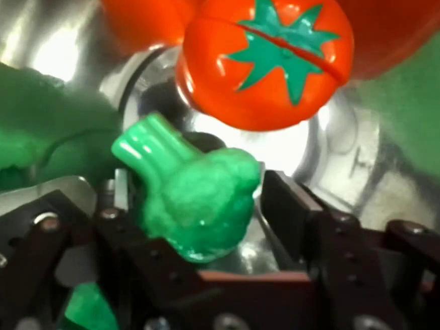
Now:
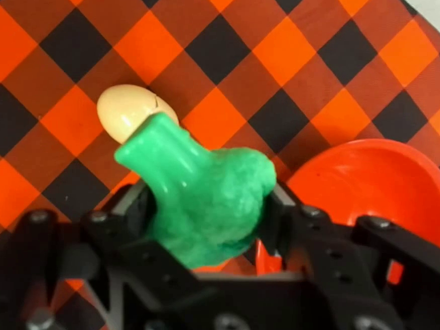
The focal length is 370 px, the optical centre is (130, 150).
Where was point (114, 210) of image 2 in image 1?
on the gripper
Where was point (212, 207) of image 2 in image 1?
moved
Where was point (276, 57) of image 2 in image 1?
out of view
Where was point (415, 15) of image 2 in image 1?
out of view
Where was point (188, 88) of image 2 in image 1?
out of view
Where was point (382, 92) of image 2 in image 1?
out of view
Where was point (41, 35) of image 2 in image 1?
out of view
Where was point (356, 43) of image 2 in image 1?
out of view
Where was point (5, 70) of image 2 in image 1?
out of view
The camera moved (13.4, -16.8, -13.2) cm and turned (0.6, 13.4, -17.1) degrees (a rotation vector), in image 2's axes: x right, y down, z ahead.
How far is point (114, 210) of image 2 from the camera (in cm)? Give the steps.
Match in image 1: it moves with the camera, so can't triangulate
Depth ≈ 12.6 cm
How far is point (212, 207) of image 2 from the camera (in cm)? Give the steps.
Match in image 1: it moved, so can't triangulate
Depth ≈ 13.3 cm
